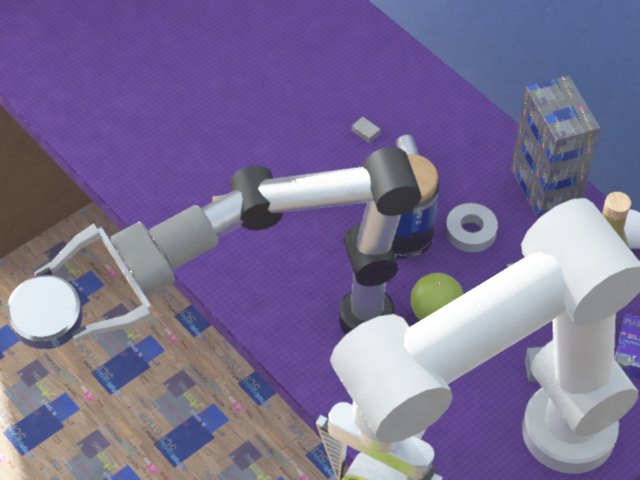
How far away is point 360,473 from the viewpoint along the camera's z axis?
5.477 feet

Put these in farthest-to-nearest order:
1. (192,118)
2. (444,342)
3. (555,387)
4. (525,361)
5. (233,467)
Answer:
(233,467)
(192,118)
(525,361)
(555,387)
(444,342)

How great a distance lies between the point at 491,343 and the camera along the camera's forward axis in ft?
4.80

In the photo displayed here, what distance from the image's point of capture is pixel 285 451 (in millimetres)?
2699

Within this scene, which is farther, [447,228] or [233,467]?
[233,467]

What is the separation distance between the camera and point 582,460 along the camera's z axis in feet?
5.86

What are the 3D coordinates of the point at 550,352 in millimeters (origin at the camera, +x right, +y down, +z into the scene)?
(272, 133, 1726)

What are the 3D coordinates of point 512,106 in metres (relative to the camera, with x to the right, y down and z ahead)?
(0.362, -0.251, 2.757)

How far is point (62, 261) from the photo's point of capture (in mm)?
1764

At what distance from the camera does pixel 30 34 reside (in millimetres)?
2242

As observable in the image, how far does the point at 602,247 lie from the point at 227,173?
2.496 feet

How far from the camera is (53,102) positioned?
2.16 metres

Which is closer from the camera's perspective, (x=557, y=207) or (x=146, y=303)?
(x=557, y=207)

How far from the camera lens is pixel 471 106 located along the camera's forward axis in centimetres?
216.4

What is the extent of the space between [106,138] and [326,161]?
1.054ft

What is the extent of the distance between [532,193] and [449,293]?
0.763 ft

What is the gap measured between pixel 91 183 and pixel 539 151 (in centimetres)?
62.9
